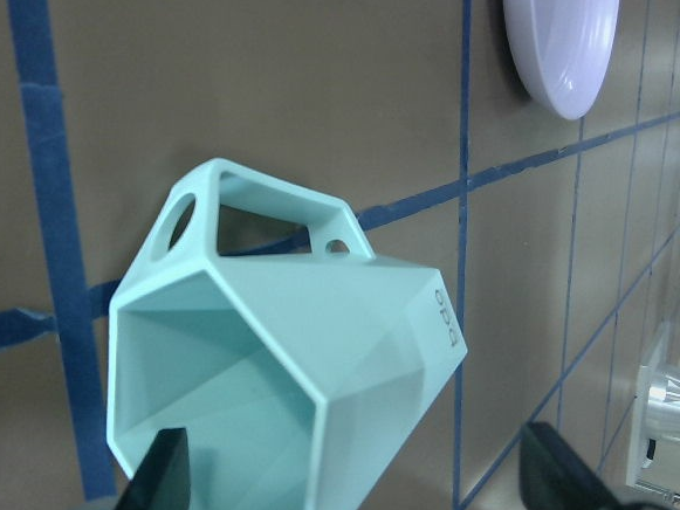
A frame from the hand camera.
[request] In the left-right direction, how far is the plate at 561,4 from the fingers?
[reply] 17.5 cm to the right or so.
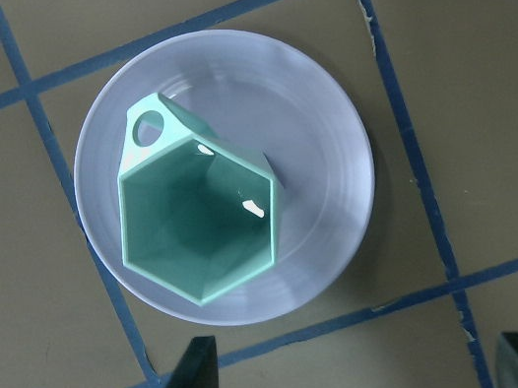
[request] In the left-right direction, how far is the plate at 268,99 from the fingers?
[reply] 4.8 cm to the left or so.
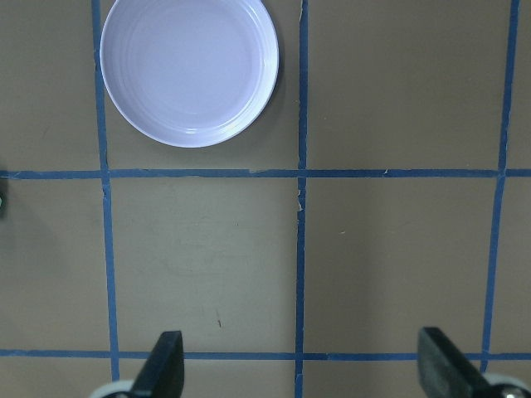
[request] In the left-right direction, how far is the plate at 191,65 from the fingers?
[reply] 10.5 cm to the left or so.
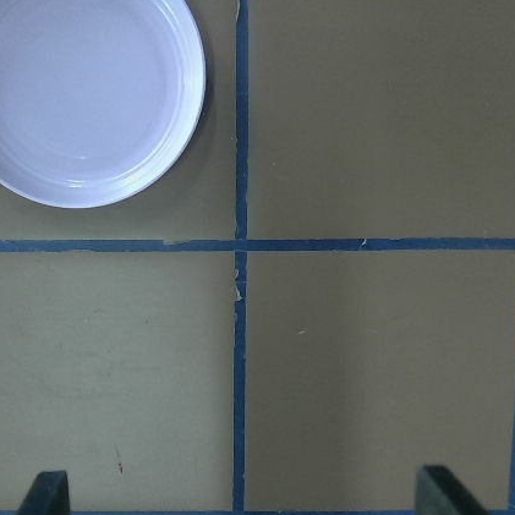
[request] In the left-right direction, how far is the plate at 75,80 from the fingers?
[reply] 11.0 cm to the left or so.
